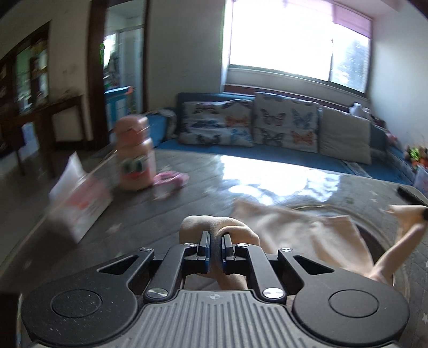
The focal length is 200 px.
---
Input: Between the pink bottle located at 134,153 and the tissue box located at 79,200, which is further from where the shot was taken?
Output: Of the tissue box located at 79,200 and the pink bottle located at 134,153, the one with the larger depth is the pink bottle.
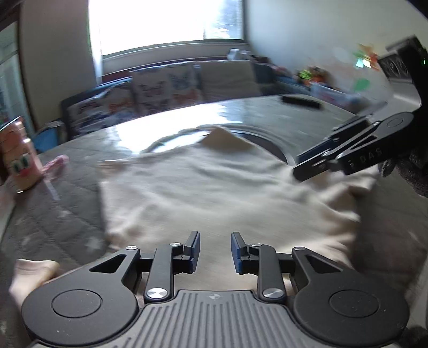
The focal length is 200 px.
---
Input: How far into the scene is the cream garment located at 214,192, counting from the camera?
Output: The estimated depth of the cream garment located at 214,192 from the camera is 0.27 m.
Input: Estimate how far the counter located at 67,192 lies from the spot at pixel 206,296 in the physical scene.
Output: distance from the spot at pixel 206,296 to the counter located at 67,192 is roughly 0.35 m
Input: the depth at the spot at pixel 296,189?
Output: The distance between the camera and the spot at pixel 296,189 comes out to 0.26 m.
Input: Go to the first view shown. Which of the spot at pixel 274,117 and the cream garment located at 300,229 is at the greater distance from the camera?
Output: Checking the spot at pixel 274,117 against the cream garment located at 300,229, the farther from the camera turns out to be the spot at pixel 274,117.
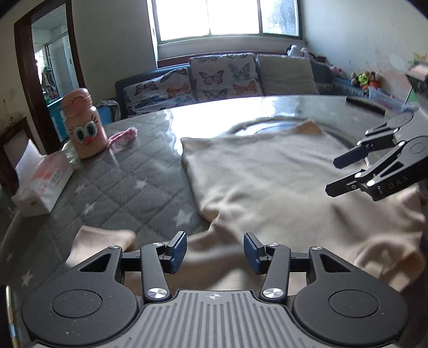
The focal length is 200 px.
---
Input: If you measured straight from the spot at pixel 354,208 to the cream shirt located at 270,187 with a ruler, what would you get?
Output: The actual distance between the spot at pixel 354,208 and the cream shirt located at 270,187 is close to 0.11 m.
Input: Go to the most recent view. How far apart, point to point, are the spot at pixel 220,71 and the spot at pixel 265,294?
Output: From the spot at pixel 220,71 to the spot at pixel 265,294 it is 1.87 m.
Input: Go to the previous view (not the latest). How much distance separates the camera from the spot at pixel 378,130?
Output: The depth of the spot at pixel 378,130 is 0.13 m.
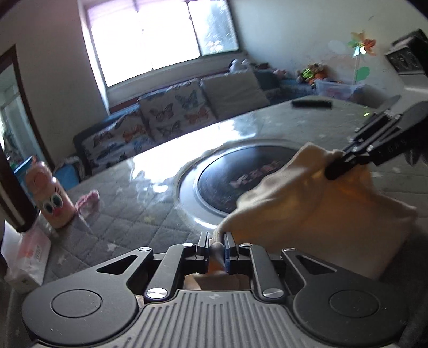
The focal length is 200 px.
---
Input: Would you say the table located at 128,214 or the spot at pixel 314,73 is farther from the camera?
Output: Seen from the camera, of the table located at 128,214 and the spot at pixel 314,73 the further one is the spot at pixel 314,73.
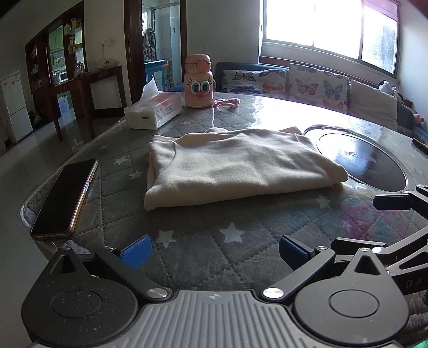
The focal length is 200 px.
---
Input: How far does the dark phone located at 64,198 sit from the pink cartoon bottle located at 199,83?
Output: Measured point to point, the pink cartoon bottle located at 199,83 and the dark phone located at 64,198 are 0.42 m apart.
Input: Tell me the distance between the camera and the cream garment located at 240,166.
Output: The cream garment located at 240,166 appears at a camera distance of 0.25 m.
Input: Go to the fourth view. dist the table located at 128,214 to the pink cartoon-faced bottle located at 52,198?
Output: distance from the table located at 128,214 to the pink cartoon-faced bottle located at 52,198 is roughly 0.20 m
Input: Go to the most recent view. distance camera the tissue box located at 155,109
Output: The scene depth at the tissue box located at 155,109 is 0.38 m.
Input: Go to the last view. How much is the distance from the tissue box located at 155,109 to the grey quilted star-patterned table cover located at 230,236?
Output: Straight-line distance, the tissue box located at 155,109 to the grey quilted star-patterned table cover located at 230,236: 0.31 m.
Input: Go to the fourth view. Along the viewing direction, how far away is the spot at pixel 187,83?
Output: Measured from the camera, the spot at pixel 187,83 is 1.71 m away.
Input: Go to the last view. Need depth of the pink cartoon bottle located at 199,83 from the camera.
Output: The distance between the lens and the pink cartoon bottle located at 199,83 is 0.48 m.
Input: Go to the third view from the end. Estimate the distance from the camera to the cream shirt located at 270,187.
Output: Looking through the camera, the cream shirt located at 270,187 is about 0.25 m away.
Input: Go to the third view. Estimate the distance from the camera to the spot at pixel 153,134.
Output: From the lens, the spot at pixel 153,134 is about 0.43 m away.
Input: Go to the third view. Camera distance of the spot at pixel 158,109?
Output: The scene depth at the spot at pixel 158,109 is 1.49 m.
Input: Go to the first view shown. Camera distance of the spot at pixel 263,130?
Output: The range from the camera to the spot at pixel 263,130 is 1.69 m.
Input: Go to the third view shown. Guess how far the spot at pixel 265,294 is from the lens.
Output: The scene depth at the spot at pixel 265,294 is 0.06 m.
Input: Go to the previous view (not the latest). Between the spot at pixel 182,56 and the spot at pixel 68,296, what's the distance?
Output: The distance of the spot at pixel 182,56 from the spot at pixel 68,296 is about 3.05 m.
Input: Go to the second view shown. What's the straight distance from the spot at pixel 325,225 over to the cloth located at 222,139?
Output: Between the spot at pixel 325,225 and the cloth located at 222,139, the distance is 0.26 m.
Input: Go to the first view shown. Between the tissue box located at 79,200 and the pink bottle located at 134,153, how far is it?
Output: The segment joining the pink bottle located at 134,153 and the tissue box located at 79,200 has a length of 0.14 m.
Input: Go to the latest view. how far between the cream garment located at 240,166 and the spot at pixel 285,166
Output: From the cream garment located at 240,166 to the spot at pixel 285,166 it is 0.07 m.
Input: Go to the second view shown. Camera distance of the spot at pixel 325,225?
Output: The spot at pixel 325,225 has a depth from the camera of 0.19 m.
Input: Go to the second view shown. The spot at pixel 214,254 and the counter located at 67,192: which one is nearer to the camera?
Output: Of the spot at pixel 214,254 and the counter located at 67,192, nearest the camera position is the spot at pixel 214,254.
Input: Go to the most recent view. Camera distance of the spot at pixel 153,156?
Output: The scene depth at the spot at pixel 153,156 is 0.28 m.
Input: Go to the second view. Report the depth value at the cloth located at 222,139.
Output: The scene depth at the cloth located at 222,139 is 0.38 m.
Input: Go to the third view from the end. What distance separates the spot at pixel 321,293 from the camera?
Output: The photo places the spot at pixel 321,293 at a depth of 0.06 m.
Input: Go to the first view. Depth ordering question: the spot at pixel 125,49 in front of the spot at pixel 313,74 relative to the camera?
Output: no
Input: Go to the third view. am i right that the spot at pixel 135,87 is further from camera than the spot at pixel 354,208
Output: yes
